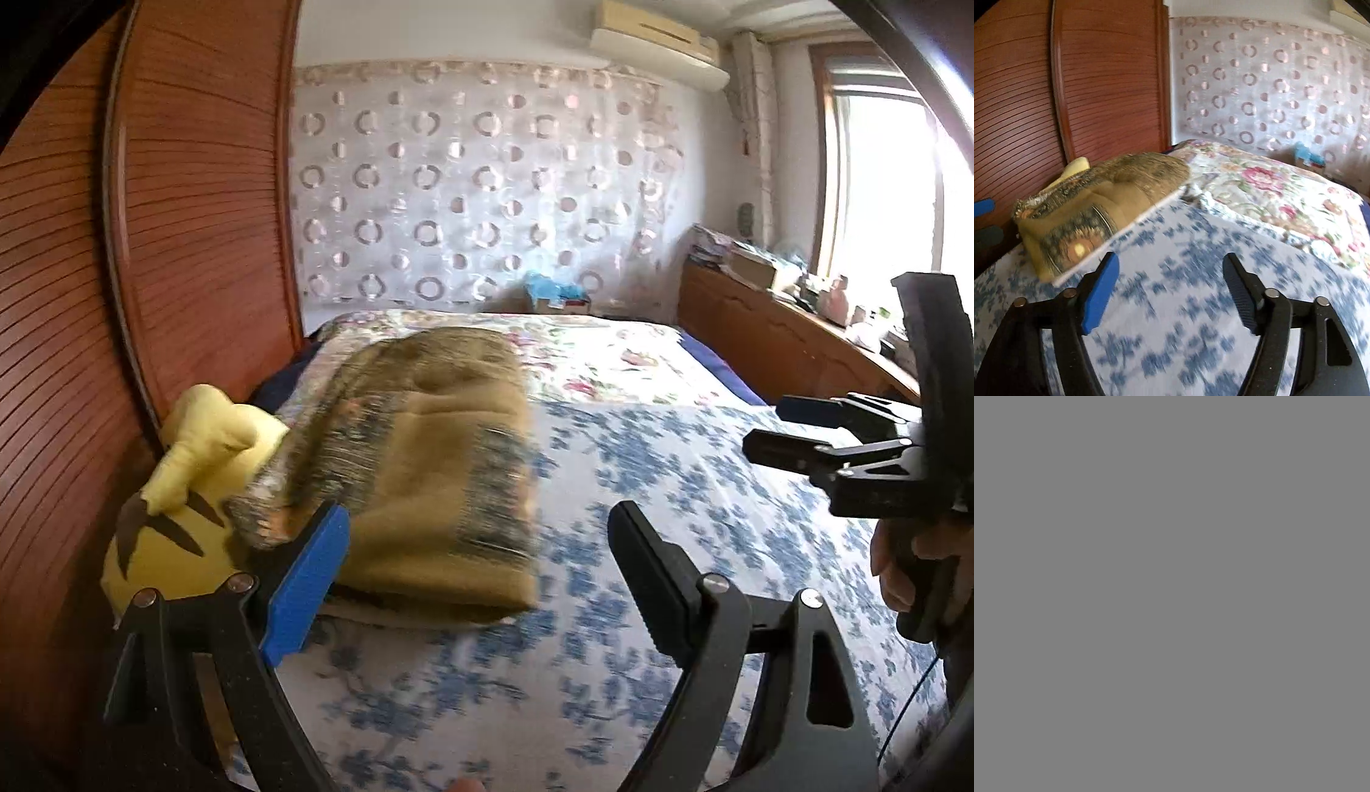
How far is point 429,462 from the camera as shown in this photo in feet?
0.710

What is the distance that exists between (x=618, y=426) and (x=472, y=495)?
19.3 cm

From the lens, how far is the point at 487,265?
74.08 inches

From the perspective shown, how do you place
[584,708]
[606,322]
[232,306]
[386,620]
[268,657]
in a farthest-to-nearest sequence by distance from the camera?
[606,322] > [232,306] > [386,620] > [584,708] > [268,657]

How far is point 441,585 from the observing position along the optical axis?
0.145 metres

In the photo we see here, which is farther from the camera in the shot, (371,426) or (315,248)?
(315,248)

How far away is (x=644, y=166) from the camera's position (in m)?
1.601

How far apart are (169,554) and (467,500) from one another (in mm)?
321

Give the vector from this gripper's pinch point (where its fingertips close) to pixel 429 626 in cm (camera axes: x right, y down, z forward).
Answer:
(-2.2, 6.5, 2.4)

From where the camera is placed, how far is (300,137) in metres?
1.423

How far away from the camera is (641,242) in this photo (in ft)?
6.022

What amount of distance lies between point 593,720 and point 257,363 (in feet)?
3.242

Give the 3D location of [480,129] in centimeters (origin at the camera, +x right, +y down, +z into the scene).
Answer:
(1.5, -139.9, 149.8)

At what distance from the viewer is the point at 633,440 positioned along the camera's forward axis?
1.008 feet

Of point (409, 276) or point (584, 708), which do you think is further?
point (409, 276)

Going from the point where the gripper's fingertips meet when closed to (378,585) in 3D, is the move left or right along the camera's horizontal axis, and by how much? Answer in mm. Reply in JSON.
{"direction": "left", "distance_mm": 43}

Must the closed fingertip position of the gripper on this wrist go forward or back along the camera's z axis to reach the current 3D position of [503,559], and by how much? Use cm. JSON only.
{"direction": "forward", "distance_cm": 2.3}

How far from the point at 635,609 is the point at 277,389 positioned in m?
0.863

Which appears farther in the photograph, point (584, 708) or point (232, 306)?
point (232, 306)

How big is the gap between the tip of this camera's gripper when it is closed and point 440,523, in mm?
43

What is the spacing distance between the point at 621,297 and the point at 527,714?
2186 mm

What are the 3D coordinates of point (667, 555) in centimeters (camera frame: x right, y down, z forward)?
(4.5, 3.5, 7.7)

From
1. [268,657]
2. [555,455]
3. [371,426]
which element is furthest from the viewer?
[555,455]

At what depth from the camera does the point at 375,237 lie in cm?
176.1

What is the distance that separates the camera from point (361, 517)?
0.177 metres

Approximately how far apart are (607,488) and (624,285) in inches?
79.51

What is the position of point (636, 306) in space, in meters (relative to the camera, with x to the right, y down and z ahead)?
(0.937, -0.610, 2.027)
